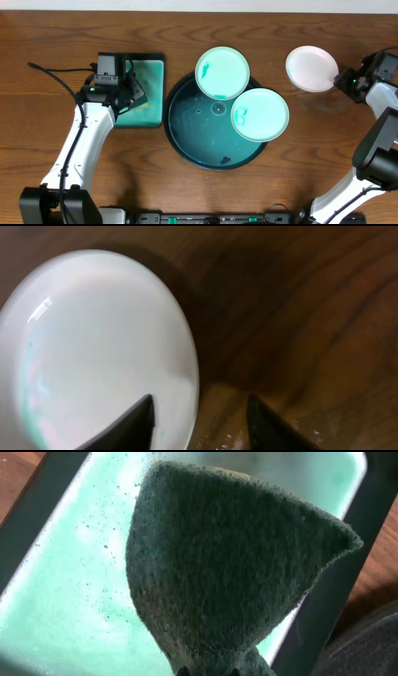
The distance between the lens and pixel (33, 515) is 19 cm.
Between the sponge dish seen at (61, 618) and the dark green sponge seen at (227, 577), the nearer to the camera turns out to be the dark green sponge.
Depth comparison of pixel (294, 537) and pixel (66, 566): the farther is pixel (66, 566).
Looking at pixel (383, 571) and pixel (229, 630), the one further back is pixel (383, 571).
